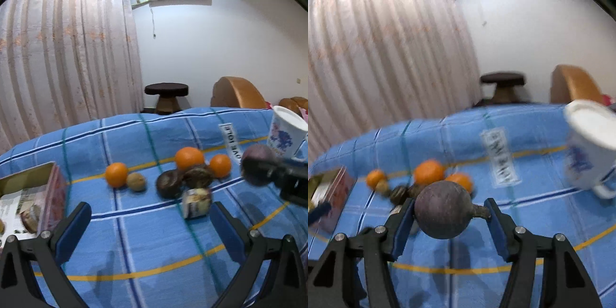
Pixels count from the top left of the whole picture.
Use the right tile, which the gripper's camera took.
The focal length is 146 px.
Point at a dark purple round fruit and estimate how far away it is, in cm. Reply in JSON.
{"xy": [443, 209], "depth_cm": 9.3}
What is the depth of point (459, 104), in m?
1.894
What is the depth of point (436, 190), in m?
0.101
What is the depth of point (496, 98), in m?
1.704
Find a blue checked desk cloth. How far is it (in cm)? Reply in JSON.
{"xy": [542, 225], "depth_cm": 13.2}
